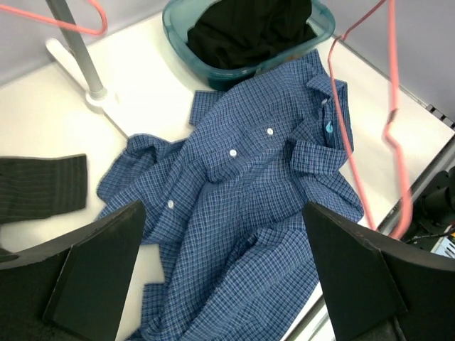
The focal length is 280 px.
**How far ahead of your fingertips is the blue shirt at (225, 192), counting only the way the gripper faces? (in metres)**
0.18

